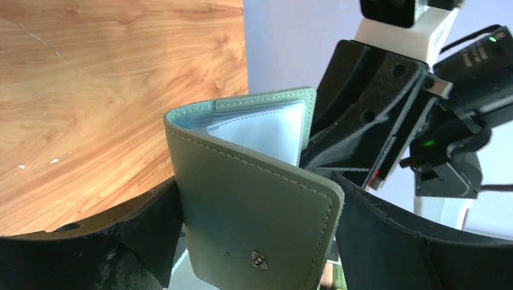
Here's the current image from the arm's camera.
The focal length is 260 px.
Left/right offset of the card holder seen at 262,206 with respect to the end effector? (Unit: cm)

0.2 cm right

